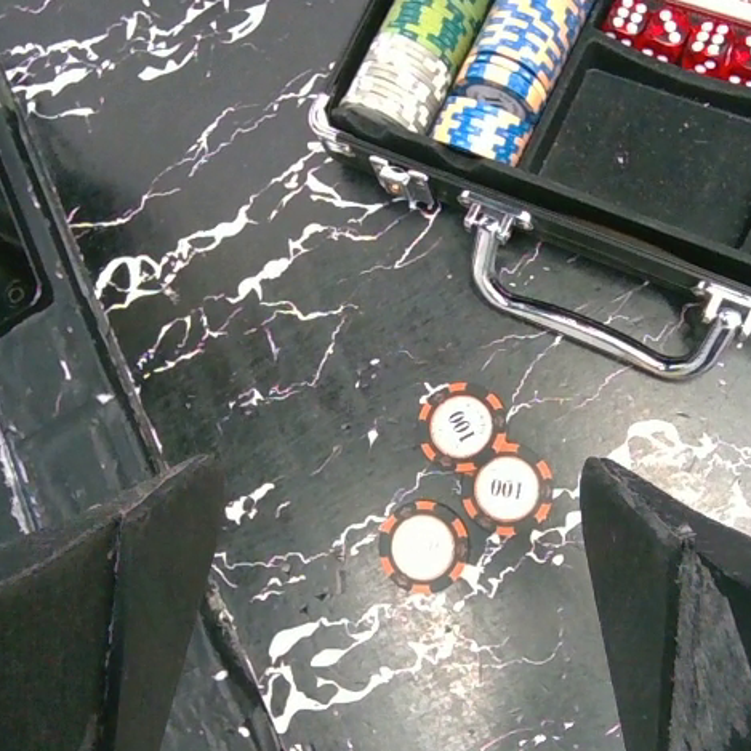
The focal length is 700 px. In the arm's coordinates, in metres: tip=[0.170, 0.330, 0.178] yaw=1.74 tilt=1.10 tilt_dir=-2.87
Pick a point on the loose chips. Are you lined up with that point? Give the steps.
Loose chips: pixel (503, 489)
Where the gripper would land if it went straight down: (482, 508)
Error right in the picture ≈ 0.009 m
Error up in the picture ≈ 0.008 m
Picture right, in the arm's axes = (cos(yaw), sin(yaw)) = (cos(1.74), sin(1.74)) = (-0.168, 0.986)
Picture up, in the arm's axes = (-sin(yaw), cos(yaw)) = (-0.986, -0.168)
Move = error right · picture right + error up · picture up = 0.009 · (-0.168, 0.986) + 0.008 · (-0.986, -0.168) = (-0.009, 0.008) m
New position = tip + move = (0.170, 0.330) + (-0.009, 0.008) = (0.161, 0.338) m
Distance to move = √((-0.009)² + 0.008²) = 0.012 m
Lined up (within 0.02 m)? 0.012 < 0.02, so yes
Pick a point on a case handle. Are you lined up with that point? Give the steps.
Case handle: pixel (602, 327)
Where the gripper would land if it went straight down: (482, 508)
Error right in the picture ≈ 0.056 m
Error up in the picture ≈ 0.076 m
Picture right, in the arm's axes = (cos(yaw), sin(yaw)) = (cos(1.74), sin(1.74)) = (-0.168, 0.986)
Picture up, in the arm's axes = (-sin(yaw), cos(yaw)) = (-0.986, -0.168)
Move = error right · picture right + error up · picture up = 0.056 · (-0.168, 0.986) + 0.076 · (-0.986, -0.168) = (-0.084, 0.042) m
New position = tip + move = (0.170, 0.330) + (-0.084, 0.042) = (0.086, 0.372) m
Distance to move = √((-0.084)² + 0.042²) = 0.094 m
Lined up (within 0.02 m)? 0.094 ≥ 0.02, so no
